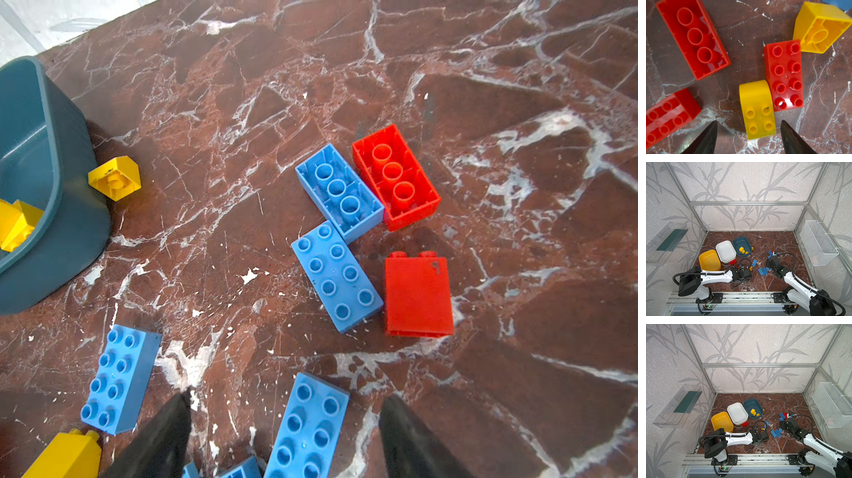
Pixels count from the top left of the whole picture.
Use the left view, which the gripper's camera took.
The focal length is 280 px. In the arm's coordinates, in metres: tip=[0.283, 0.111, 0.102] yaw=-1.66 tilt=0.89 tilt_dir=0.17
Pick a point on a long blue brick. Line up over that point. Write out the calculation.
Long blue brick: at (307, 431)
Where the gripper would land: (316, 391)
Offset right in the picture ≈ -0.005 m
Offset up in the picture ≈ -0.020 m
Picture right, in the arm's axes = (cos(yaw), sin(yaw)) = (cos(-1.66), sin(-1.66)) = (-0.089, -0.996)
Picture up, in the arm's axes = (-sin(yaw), cos(yaw)) = (0.996, -0.089)
Move = offset right × picture right + offset up × picture up = -0.005 × (-0.089, -0.996) + (-0.020) × (0.996, -0.089) = (-0.019, 0.007) m
New position = tip + move = (0.283, 0.111) + (-0.019, 0.007) = (0.264, 0.118) m
Distance to move = √((-0.019)² + 0.007²) = 0.02025 m
Lined up before moving (within 0.02 m)? 0.02025 ≥ 0.02, so no
